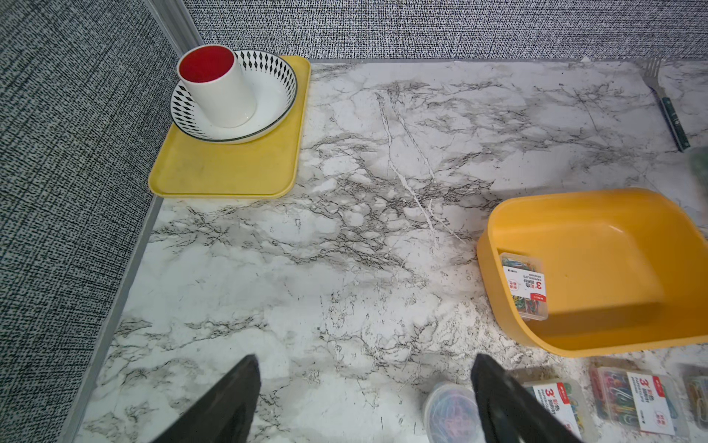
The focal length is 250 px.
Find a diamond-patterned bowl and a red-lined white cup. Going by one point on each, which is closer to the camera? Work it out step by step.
Diamond-patterned bowl: pixel (269, 72), depth ≈ 44.3 cm
Red-lined white cup: pixel (210, 71), depth ≈ 36.8 cm
Compare the depths: 36.8 < 44.3
Closer to the camera: red-lined white cup
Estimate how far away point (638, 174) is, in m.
0.385
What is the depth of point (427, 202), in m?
0.364
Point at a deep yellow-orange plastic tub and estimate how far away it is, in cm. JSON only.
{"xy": [620, 248], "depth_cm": 33.5}
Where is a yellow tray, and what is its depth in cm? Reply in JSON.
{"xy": [197, 170], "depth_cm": 38.1}
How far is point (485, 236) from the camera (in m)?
0.284
